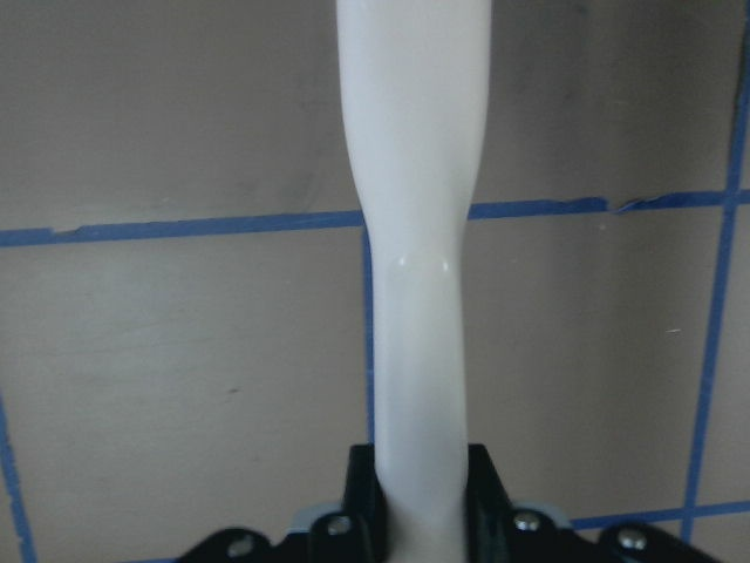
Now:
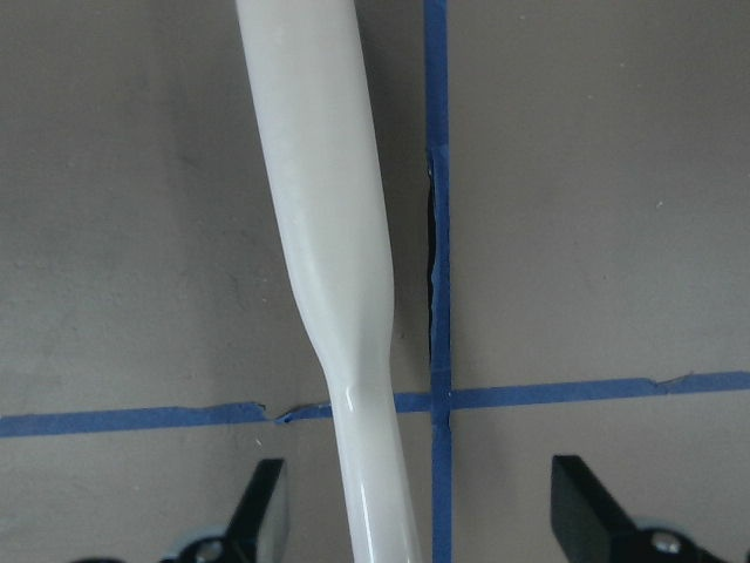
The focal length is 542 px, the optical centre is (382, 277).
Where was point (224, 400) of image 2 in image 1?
[581, 195]
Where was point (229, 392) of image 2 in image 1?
[585, 189]
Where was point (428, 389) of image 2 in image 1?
[723, 189]
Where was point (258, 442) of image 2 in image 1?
[600, 228]
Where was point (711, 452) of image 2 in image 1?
out of view
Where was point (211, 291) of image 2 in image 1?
[582, 111]
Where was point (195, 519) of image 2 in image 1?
[550, 286]
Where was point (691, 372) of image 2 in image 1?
out of view
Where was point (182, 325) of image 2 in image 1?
[559, 137]
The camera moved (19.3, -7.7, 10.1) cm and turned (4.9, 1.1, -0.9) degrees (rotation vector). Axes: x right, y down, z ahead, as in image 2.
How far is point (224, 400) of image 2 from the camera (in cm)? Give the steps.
Same point in image 1: (581, 195)
Lens distortion: small
Without the rotation = (581, 195) rotated by (-4.9, -1.1, 0.9) degrees = (568, 245)
Shift in x = 568 - 224 = 344 px
Pixels from centre = 568 - 382 = 186 px
Depth = (focal length × move right - pixels from centre × move ahead) / shift = (542 × 19.3 - 186 × 10.1) / 344 = (10460.6 - 1878.6) / 344 = 8582 / 344 = 24.9 cm
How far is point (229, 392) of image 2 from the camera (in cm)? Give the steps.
Same point in image 1: (585, 189)
Lens distortion: small
Without the rotation = (585, 189) rotated by (-4.9, -1.1, 0.9) degrees = (572, 240)
Shift in x = 572 - 229 = 343 px
Pixels from centre = 572 - 382 = 190 px
Depth = (focal length × move right - pixels from centre × move ahead) / shift = (542 × 19.3 - 190 × 10.1) / 343 = (10460.6 - 1919) / 343 = 8541.6 / 343 = 24.9 cm
